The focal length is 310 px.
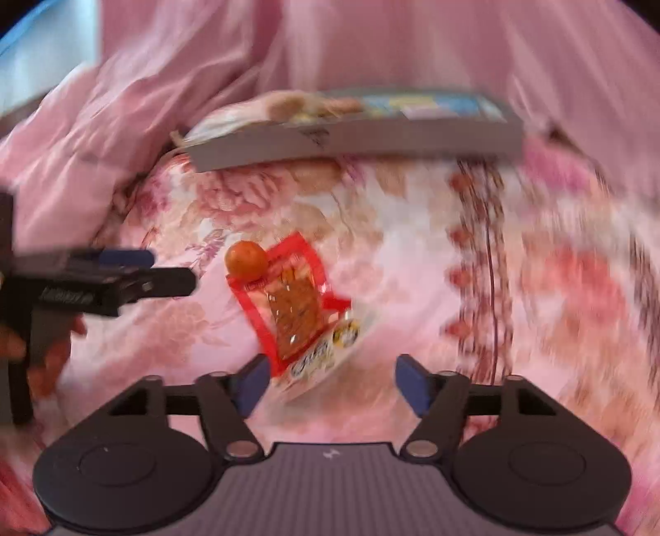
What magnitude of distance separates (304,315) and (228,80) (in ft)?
1.661

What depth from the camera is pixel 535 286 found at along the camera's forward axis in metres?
0.189

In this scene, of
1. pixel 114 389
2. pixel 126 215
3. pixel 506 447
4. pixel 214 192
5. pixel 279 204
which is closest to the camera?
pixel 506 447

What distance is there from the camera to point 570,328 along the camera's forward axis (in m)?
0.159

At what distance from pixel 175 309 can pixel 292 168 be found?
6.95 inches

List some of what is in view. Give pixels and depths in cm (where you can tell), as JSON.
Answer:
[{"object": "orange", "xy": [246, 259]}, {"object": "white packet", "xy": [330, 351], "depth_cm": 14.4}, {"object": "red snack packet", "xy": [289, 305]}]

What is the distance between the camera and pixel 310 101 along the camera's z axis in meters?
0.307

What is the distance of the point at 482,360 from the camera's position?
6.28 inches

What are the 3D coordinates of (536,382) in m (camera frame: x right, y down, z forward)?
(0.117, 0.054, 0.142)

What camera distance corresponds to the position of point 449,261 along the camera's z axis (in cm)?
22.5

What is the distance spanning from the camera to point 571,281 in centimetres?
18.1

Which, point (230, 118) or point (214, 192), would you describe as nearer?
point (230, 118)

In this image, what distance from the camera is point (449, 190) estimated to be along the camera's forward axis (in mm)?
241

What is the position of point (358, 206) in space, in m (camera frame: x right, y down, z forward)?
(0.024, -0.075, 0.275)

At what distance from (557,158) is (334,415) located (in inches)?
11.30

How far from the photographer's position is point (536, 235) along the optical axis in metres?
0.214

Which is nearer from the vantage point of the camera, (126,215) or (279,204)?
(279,204)

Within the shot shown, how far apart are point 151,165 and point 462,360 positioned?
0.495 metres
